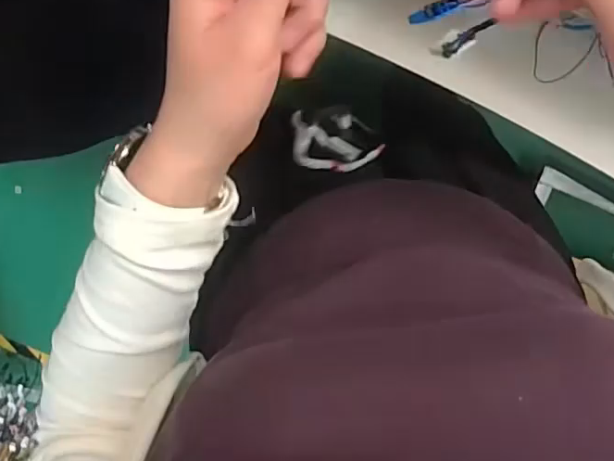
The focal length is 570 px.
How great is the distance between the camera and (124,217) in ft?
0.87

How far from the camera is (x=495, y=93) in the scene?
1.536 ft

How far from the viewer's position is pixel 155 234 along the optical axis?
0.883 feet

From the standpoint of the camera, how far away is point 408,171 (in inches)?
22.08

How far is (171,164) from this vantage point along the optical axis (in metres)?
0.25

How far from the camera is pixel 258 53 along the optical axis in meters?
0.22

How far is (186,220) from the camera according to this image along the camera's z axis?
0.27 m

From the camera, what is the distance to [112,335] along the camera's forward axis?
0.979 ft
